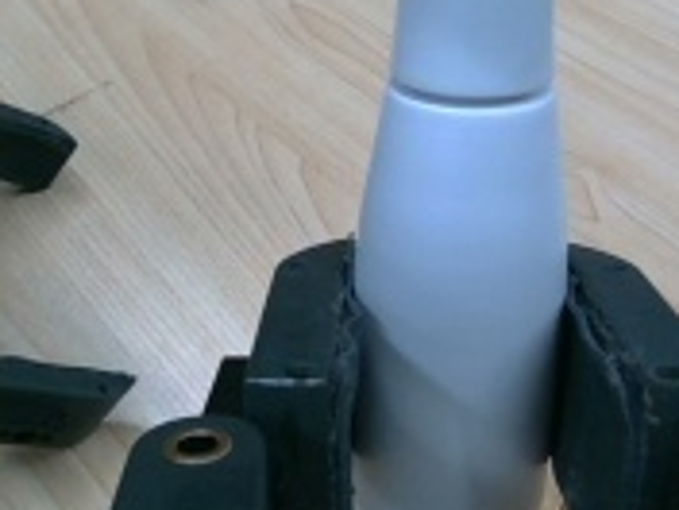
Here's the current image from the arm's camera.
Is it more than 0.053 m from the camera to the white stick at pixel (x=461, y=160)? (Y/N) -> Y.
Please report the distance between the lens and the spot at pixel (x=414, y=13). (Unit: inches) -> 3.1 in.
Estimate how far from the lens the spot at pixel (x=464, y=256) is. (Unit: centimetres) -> 8.3 cm.
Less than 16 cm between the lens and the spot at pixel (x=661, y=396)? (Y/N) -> Y.
